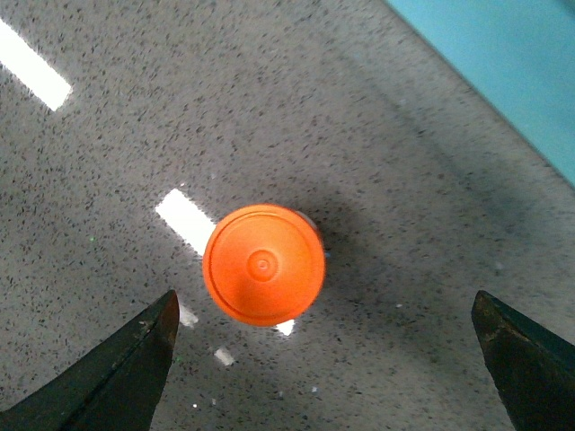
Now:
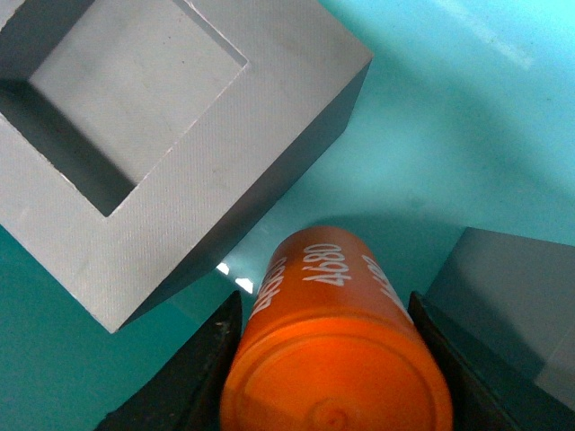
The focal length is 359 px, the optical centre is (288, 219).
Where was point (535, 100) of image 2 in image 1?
out of view
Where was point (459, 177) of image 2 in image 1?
out of view
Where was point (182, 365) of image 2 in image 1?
on the gripper
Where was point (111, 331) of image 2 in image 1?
out of view
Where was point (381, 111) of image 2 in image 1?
out of view
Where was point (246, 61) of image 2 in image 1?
out of view
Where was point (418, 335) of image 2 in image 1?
on the gripper
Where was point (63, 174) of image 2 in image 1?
out of view
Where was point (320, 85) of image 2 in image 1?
out of view
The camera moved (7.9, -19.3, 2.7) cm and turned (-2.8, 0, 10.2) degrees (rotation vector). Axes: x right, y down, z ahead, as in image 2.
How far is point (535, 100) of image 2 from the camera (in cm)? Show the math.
Match in image 1: out of view, so can't triangulate
Depth ≈ 15.3 cm
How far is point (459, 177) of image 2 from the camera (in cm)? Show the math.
Match in image 1: out of view, so can't triangulate
Depth ≈ 15.7 cm
